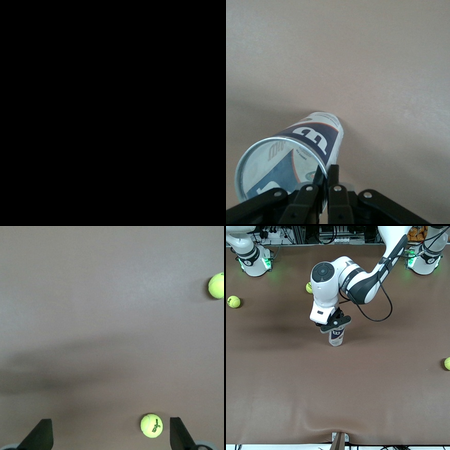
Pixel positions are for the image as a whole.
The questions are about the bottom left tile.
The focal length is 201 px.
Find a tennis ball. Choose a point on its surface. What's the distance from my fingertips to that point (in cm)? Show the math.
Where the fingertips would meet: at (111, 420), depth ≈ 16.4 cm
Tennis ball: at (151, 425), depth ≈ 59.9 cm
Forward = object depth − fingertip depth = 59.9 − 16.4 = 43.5 cm
Right of the fingertips ≈ 9.3 cm
Down from the fingertips ≈ 17.3 cm
Straight-line distance = √(forward² + right² + down²) = √(43.5² + 9.3² + 17.3²) = 47.7 cm
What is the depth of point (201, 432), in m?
0.66
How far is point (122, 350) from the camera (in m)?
0.61
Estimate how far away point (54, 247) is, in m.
0.55
